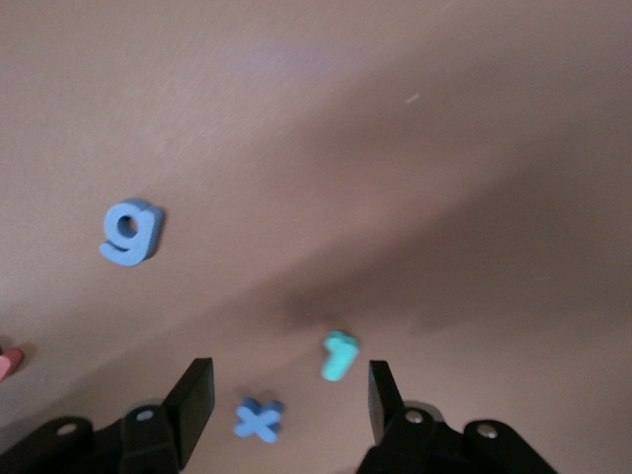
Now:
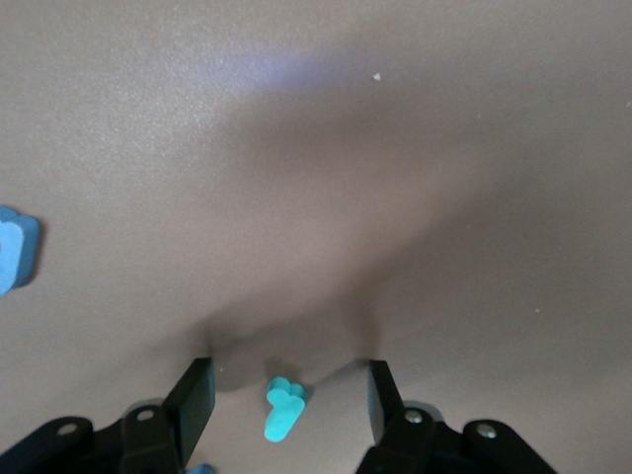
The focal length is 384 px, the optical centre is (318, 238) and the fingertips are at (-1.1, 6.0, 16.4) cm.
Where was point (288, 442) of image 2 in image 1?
[344, 382]
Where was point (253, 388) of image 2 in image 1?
[314, 337]
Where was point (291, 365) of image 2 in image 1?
[345, 321]
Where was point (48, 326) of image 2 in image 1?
[165, 288]
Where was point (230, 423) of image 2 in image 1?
[296, 366]
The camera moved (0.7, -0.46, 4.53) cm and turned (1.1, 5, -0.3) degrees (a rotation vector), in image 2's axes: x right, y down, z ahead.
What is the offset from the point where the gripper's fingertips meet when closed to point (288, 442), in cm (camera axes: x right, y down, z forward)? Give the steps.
In image 1: (344, 382)
Lens distortion: small
With the camera's turn undone = (344, 382) rotated by (-1.1, -5, 0.3) degrees = (310, 390)
Disparity in y = 390 - 442 = -52 px
Pixels from centre = 390 - 238 = 152 px
Depth = (focal length × move down - pixels from centre × move ahead) / disparity = (384 × (-0.46) - 152 × 4.53) / (-52) = (-176.64 - 688.56) / (-52) = -865.2 / (-52) = 16.6 cm
Right of the camera = (x - centre x) × depth / focal length = (288 - 318) × 16.6 / 384 = -1.3 cm
Down from the camera = (y - centre y) × depth / focal length = (442 - 238) × 16.6 / 384 = 8.8 cm
From the fingertips = (right, down, depth) - fingertips = (-1.3, 8.8, 16.6) - (-1.1, 6.0, 16.4) = (-0.2, 2.8, 0.2) cm
Is that point where the fingertips would close? no
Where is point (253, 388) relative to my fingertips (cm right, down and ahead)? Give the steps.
In image 1: (314, 337)
Lens distortion: small
With the camera's turn undone = (314, 337) rotated by (-1.1, -5, 0.3) degrees = (280, 345)
Disparity in y = 345 - 388 = -43 px
Pixels from centre = 345 - 238 = 107 px
Depth = (focal length × move down - pixels from centre × move ahead) / disparity = (384 × (-0.46) - 107 × 4.53) / (-43) = (-176.64 - 484.71) / (-43) = -661.35 / (-43) = 15.4 cm
Right of the camera = (x - centre x) × depth / focal length = (253 - 318) × 15.4 / 384 = -2.6 cm
Down from the camera = (y - centre y) × depth / focal length = (388 - 238) × 15.4 / 384 = 6.0 cm
From the fingertips = (right, down, depth) - fingertips = (-2.6, 6.0, 15.4) - (-1.1, 6.0, 16.4) = (-1.5, 0.0, -1.0) cm
Is that point where the fingertips would close? yes
